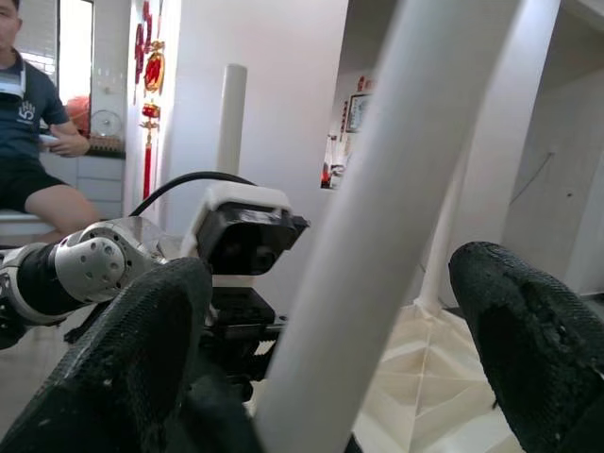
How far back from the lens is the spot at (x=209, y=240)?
20.1 cm.
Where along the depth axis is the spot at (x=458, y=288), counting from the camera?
9.5 cm.
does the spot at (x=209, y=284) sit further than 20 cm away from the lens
No.
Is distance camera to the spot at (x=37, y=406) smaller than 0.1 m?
Yes.
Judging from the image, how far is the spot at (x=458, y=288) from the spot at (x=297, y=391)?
4.8 cm.
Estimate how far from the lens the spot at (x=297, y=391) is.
9.8 cm.
